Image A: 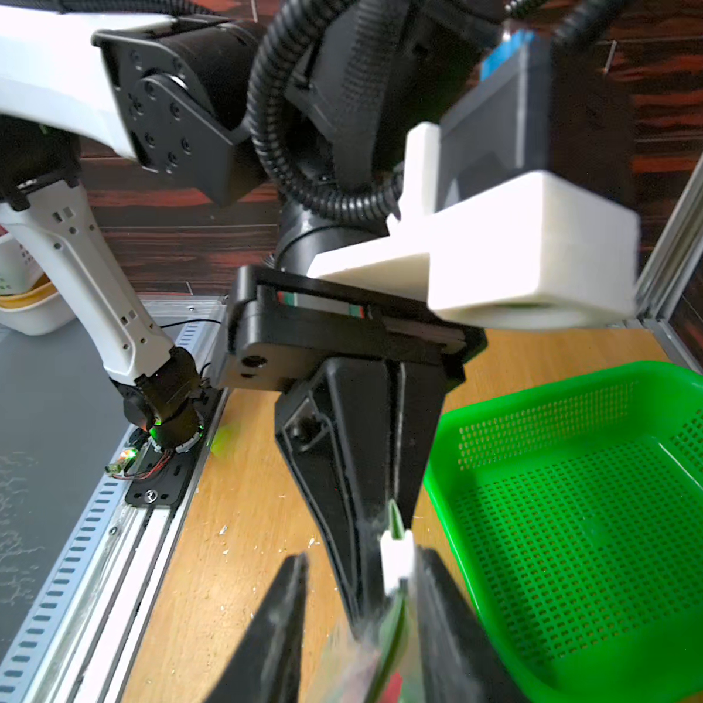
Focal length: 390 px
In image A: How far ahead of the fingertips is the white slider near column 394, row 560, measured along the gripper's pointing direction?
1.5 cm
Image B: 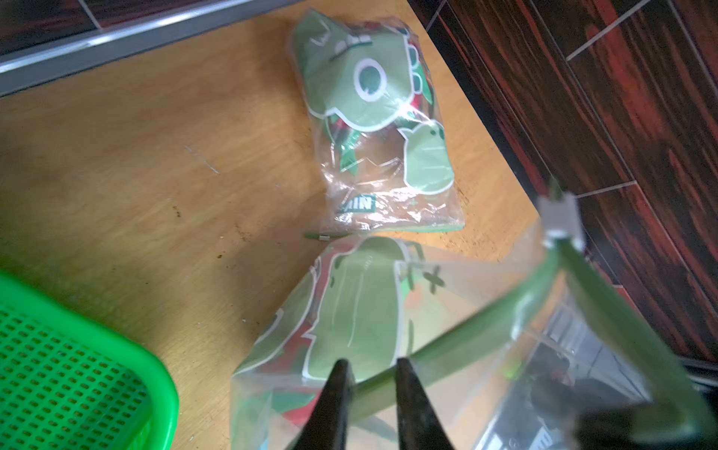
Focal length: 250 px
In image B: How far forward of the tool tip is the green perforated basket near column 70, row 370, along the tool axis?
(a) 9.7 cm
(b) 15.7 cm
(a)
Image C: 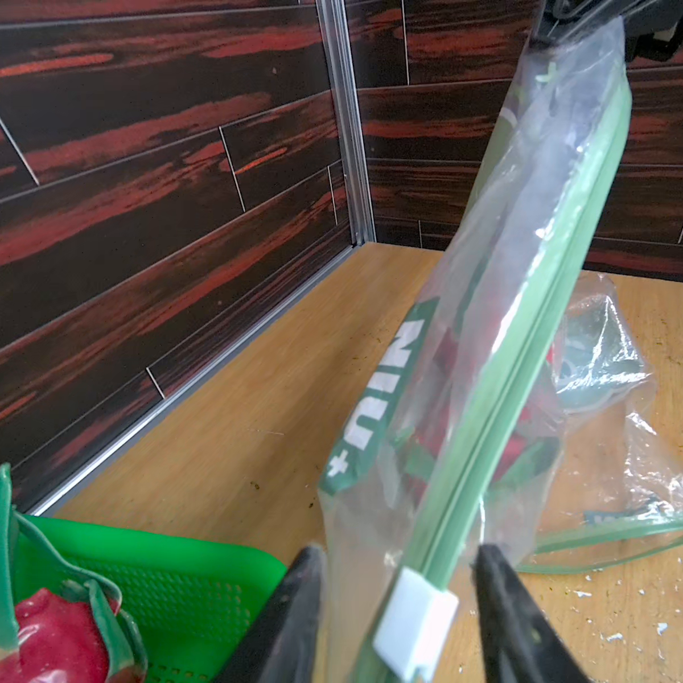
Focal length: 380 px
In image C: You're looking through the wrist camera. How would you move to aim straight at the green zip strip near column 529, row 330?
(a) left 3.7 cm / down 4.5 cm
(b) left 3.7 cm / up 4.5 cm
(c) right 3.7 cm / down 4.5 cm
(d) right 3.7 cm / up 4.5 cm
(d)
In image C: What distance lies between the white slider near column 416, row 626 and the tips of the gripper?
1.6 cm
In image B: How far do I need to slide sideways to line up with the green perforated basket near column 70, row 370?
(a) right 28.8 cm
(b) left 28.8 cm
(b)
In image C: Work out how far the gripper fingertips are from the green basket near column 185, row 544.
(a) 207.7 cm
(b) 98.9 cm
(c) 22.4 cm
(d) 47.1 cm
(c)
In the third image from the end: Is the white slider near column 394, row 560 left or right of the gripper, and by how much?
right 1.2 cm
